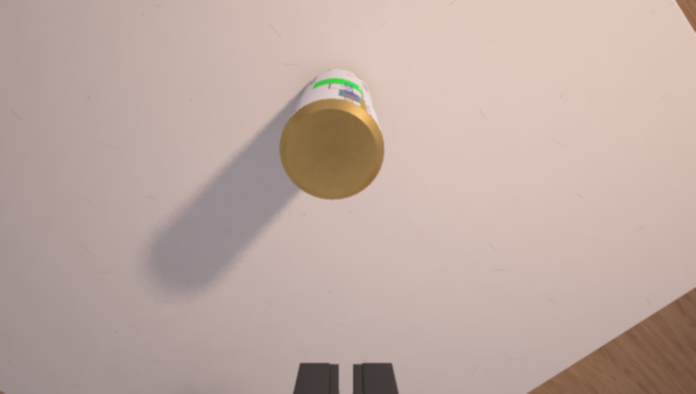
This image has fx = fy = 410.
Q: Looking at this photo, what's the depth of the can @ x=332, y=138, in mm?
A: 202
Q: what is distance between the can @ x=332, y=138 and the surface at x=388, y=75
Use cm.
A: 14.0
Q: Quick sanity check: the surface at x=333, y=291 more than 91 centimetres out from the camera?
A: no
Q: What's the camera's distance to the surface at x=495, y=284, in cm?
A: 39.7
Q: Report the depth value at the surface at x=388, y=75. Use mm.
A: 319
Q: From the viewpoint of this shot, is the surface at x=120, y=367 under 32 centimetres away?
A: no
